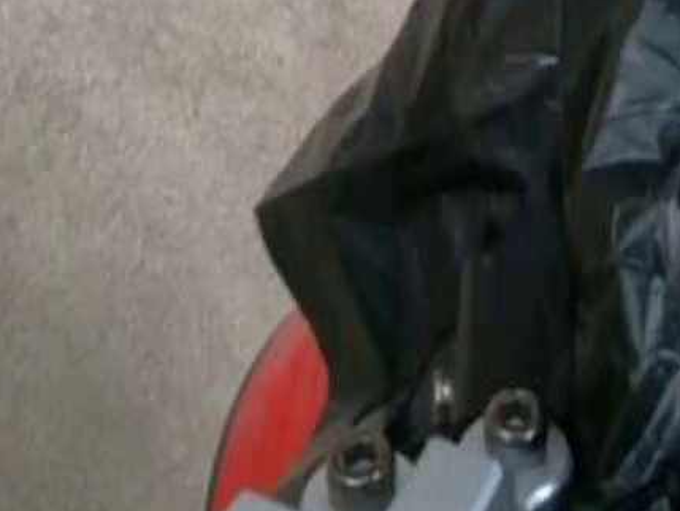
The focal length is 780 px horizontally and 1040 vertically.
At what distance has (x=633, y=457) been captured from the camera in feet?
0.288

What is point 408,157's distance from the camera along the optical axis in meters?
0.104

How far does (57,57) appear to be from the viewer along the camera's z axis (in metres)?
0.523

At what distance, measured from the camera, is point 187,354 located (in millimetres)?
512

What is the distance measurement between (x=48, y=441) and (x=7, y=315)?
2.28 inches

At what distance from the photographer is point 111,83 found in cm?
53.4

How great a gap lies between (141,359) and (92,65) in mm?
145

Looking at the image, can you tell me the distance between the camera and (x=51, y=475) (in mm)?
466

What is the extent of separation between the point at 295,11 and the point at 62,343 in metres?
0.247

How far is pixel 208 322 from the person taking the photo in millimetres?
522

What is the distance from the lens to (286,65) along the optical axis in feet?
1.941

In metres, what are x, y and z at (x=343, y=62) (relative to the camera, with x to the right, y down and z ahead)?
(0.005, -0.112, 0.612)

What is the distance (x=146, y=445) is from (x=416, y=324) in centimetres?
40.7

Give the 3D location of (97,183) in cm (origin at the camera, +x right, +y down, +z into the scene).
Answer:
(-14.4, -3.4, 51.5)

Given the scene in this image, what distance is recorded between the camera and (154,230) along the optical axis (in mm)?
523

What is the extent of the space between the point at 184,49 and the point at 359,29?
14.1 cm

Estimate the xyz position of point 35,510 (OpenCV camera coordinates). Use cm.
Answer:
(-15.8, 10.2, 45.9)
